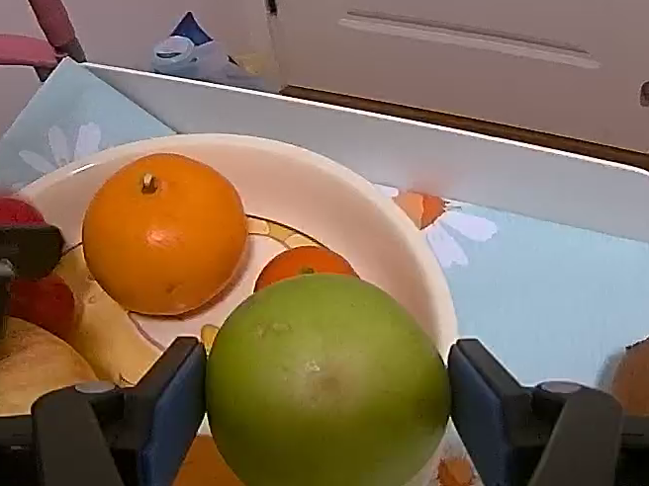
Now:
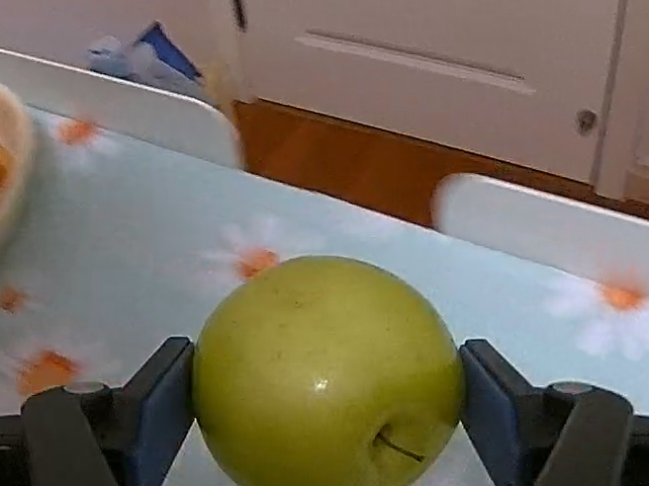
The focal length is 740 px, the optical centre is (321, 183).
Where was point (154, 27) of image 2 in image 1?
[187, 18]
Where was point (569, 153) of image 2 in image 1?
[631, 124]
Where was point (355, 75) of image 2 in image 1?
[402, 56]
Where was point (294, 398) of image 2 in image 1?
moved
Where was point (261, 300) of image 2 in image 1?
moved
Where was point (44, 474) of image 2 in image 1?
on the gripper
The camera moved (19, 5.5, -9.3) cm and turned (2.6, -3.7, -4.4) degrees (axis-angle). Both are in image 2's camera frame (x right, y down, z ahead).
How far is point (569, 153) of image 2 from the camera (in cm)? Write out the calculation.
Same point in image 1: (631, 124)
Lens distortion: too large to triangulate
Depth ~ 134.7 cm
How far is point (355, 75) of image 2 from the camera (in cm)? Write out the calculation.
Same point in image 1: (402, 56)
Lens distortion: small
With the camera's turn undone = (402, 56) rotated by (-2.6, 3.7, 4.4) degrees = (458, 98)
Disparity in x = 458 - 355 = 103 px
Pixels from centre = 458 - 321 = 137 px
Depth = (focal length * move right - pixels from centre * move ahead) / disparity = (740 * 19 - 137 * (-9.3)) / 103 = (14060 - (-1274.1)) / 103 = 15334.1 / 103 = 148.9 cm
